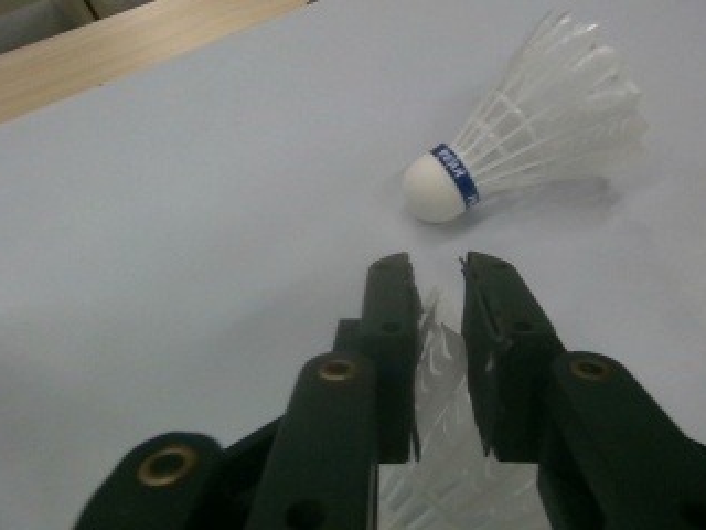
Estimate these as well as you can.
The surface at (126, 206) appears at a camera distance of 0.203 meters.
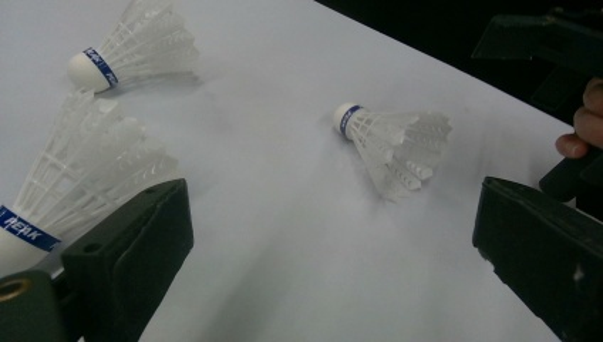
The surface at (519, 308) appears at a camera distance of 0.179 meters.
